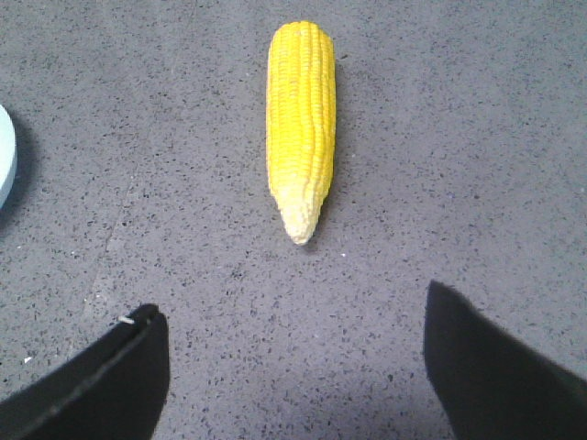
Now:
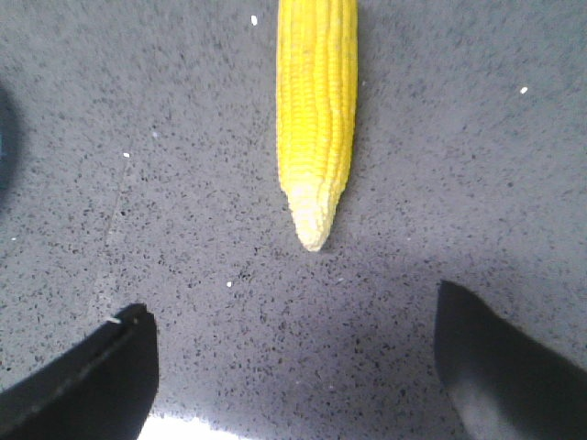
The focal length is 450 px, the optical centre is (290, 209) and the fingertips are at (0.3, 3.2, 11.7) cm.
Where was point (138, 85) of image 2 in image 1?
[145, 123]
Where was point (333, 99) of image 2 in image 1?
[315, 117]
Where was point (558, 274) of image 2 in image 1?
[527, 269]
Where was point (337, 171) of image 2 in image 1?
[320, 175]
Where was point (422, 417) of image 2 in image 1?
[410, 401]
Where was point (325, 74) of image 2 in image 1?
[309, 98]
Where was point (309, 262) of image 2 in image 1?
[297, 263]
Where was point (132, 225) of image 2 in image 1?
[132, 233]
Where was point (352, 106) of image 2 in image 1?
[332, 127]
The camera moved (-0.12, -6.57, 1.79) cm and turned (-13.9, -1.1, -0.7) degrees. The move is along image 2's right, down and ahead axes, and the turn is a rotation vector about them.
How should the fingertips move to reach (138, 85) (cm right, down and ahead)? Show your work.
In image 1: (145, 123)
Lens distortion: small
Without the rotation = (145, 123) rotated by (13.9, 1.1, 0.7) degrees = (145, 1)
Shift in y = 1 - 85 = -84 px
Pixels from centre = 1 - 209 = -208 px
Depth = (focal length × move down - pixels from centre × move ahead) / shift = (450 × (-6.57) - (-208) × 1.79) / (-84) = (-2956.5 - (-372.32)) / (-84) = -2584.18 / (-84) = 30.8 cm
Right of the camera = (x - centre x) × depth / focal length = (138 - 290) × 30.8 / 450 = -10.4 cm
Down from the camera = (y - centre y) × depth / focal length = (85 - 209) × 30.8 / 450 = -8.5 cm
Offset = (right, down, depth) - fingertips = (-10.4, -8.5, 30.8) - (0.3, 3.2, 11.7) = (-10.7, -11.7, 19.1) cm
If I closed now, would that point be between the fingertips? no
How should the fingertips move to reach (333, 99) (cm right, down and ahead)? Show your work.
In image 1: (315, 117)
Lens distortion: small
Without the rotation = (315, 117) rotated by (13.9, 1.1, 0.7) degrees = (328, -5)
Shift in y = -5 - 99 = -104 px
Pixels from centre = -5 - 209 = -214 px
Depth = (focal length × move down - pixels from centre × move ahead) / shift = (450 × (-6.57) - (-214) × 1.79) / (-104) = (-2956.5 - (-383.06)) / (-104) = -2573.44 / (-104) = 24.7 cm
Right of the camera = (x - centre x) × depth / focal length = (333 - 290) × 24.7 / 450 = 2.4 cm
Down from the camera = (y - centre y) × depth / focal length = (99 - 209) × 24.7 / 450 = -6.0 cm
Offset = (right, down, depth) - fingertips = (2.4, -6.0, 24.7) - (0.3, 3.2, 11.7) = (2.1, -9.2, 13.0) cm
If I closed now, would that point be between the fingertips? no
